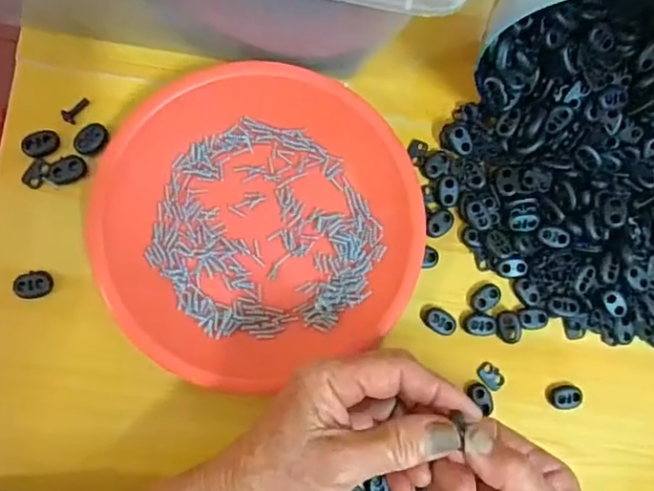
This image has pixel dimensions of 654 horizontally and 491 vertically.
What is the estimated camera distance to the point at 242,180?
358 mm

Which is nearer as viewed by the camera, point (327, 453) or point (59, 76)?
point (327, 453)

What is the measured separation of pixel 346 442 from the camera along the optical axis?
10.44 inches

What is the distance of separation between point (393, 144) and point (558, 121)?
0.359ft

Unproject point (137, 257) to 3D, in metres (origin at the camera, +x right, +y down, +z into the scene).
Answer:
(-0.114, 0.007, 0.337)

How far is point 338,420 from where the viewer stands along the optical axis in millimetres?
276

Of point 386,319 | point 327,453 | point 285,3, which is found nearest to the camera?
point 327,453

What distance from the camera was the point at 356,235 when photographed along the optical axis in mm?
364

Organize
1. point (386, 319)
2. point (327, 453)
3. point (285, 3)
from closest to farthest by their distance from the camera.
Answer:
1. point (327, 453)
2. point (285, 3)
3. point (386, 319)

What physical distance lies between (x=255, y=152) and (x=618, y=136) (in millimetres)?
240

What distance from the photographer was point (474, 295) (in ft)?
1.23

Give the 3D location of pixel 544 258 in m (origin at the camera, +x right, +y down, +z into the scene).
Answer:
(0.143, 0.008, 0.367)

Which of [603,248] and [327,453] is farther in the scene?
[603,248]

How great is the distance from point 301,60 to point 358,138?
0.06 m

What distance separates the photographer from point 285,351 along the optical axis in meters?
0.34

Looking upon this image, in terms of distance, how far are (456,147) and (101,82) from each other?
23.1cm

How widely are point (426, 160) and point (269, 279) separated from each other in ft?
0.43

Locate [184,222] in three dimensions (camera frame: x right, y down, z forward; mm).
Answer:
(-89, -15, 350)

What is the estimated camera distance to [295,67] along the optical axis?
0.35 meters

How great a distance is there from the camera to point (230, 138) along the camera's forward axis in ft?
1.18

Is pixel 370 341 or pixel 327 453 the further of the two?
pixel 370 341

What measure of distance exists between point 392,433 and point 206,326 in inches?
5.31

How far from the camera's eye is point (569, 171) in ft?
1.20
